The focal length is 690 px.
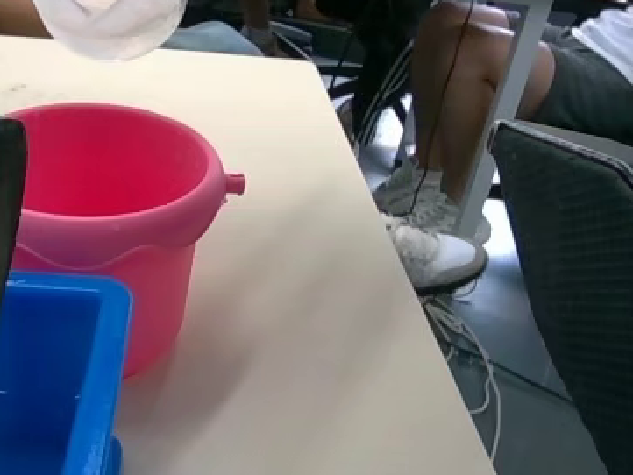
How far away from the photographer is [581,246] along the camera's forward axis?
0.08 m

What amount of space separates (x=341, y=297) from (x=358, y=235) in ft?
0.20

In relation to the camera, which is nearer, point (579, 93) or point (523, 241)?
point (523, 241)

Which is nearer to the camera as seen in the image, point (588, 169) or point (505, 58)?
point (588, 169)

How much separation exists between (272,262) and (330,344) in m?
0.07

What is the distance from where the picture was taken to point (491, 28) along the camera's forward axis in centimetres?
118.5

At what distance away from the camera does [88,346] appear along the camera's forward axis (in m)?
0.22

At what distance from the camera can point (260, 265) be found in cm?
37.8

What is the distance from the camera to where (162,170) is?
30.8cm

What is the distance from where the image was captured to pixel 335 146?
51.1 centimetres

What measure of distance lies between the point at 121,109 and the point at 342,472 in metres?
0.18

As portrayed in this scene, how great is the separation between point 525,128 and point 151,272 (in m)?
0.18

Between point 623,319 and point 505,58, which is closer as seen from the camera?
point 623,319

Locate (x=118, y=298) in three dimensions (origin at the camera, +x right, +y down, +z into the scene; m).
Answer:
(-0.064, 0.020, 0.218)

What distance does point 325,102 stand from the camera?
1.873 feet

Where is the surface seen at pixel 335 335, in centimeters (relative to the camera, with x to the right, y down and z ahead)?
(0.8, 4.7, 34.5)

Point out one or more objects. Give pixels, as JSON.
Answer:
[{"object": "little water", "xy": [102, 9]}]

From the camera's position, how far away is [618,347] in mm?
78
